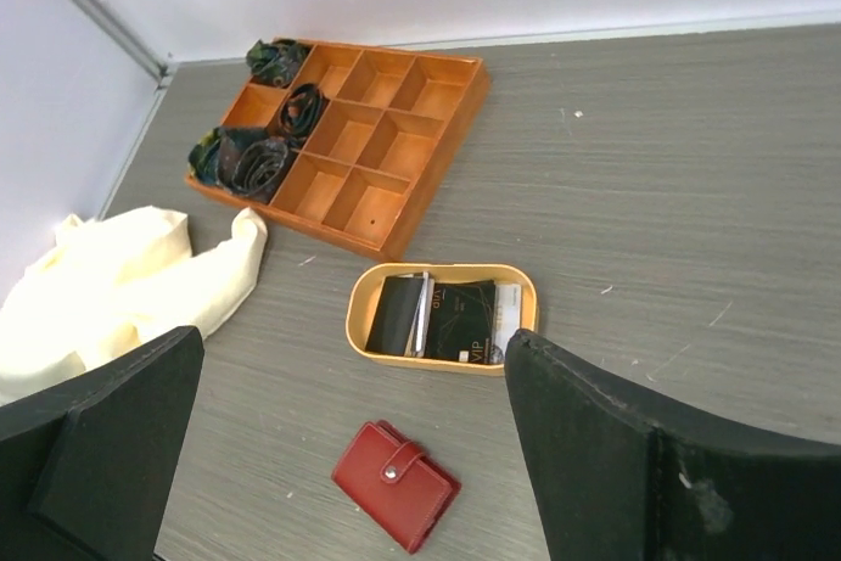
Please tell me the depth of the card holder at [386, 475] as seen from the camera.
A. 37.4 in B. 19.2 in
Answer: B. 19.2 in
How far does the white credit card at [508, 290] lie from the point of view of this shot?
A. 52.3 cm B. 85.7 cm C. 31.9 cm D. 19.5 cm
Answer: A. 52.3 cm
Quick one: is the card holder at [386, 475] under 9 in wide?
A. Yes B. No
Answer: A. Yes
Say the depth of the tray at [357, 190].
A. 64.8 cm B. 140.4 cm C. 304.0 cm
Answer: A. 64.8 cm
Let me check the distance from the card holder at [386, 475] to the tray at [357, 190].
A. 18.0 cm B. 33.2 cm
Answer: B. 33.2 cm
